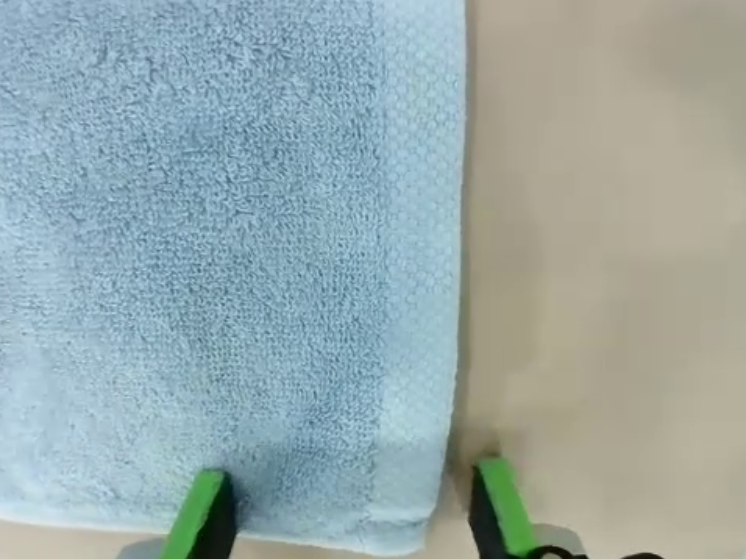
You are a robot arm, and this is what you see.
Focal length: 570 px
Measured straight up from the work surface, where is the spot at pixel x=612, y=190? Roughly 0 mm.
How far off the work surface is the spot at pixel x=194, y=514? Roughly 24 mm.
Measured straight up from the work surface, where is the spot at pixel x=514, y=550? Roughly 41 mm.
